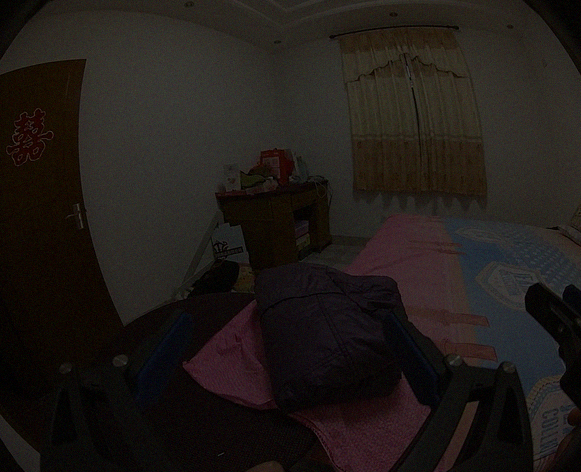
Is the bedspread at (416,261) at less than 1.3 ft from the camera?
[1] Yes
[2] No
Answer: 2
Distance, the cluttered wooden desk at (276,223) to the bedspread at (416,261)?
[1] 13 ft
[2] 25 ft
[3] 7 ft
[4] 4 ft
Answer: 4
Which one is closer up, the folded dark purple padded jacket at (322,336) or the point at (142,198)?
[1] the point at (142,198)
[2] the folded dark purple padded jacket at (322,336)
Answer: 2
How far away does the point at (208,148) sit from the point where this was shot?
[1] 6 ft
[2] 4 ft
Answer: 1
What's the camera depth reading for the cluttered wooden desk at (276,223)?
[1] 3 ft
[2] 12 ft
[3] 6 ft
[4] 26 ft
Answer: 3
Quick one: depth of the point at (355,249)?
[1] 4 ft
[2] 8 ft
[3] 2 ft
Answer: 2
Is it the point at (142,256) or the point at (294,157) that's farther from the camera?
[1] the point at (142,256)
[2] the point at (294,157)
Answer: 2
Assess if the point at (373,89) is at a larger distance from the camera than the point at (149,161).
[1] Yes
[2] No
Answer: 1
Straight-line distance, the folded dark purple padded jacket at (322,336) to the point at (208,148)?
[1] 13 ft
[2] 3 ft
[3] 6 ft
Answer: 3
